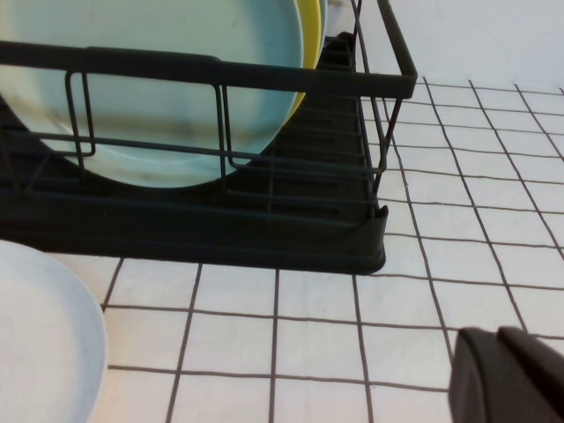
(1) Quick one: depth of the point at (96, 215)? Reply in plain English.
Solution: Relative to the camera, the point at (96, 215) sits at a depth of 311 mm.
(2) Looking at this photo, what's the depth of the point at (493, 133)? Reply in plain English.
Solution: The range from the camera to the point at (493, 133) is 428 mm.
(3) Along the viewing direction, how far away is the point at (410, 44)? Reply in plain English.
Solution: The range from the camera to the point at (410, 44) is 475 mm.
